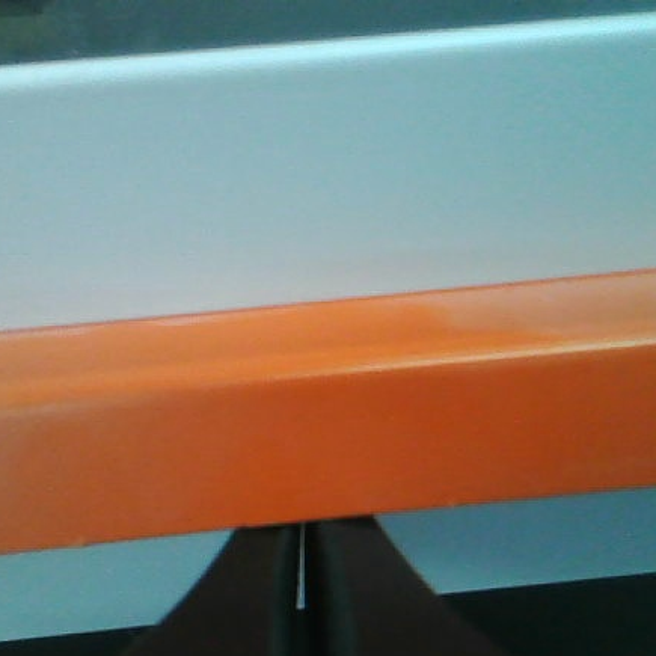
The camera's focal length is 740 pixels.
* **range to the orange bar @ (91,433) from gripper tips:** 42 mm
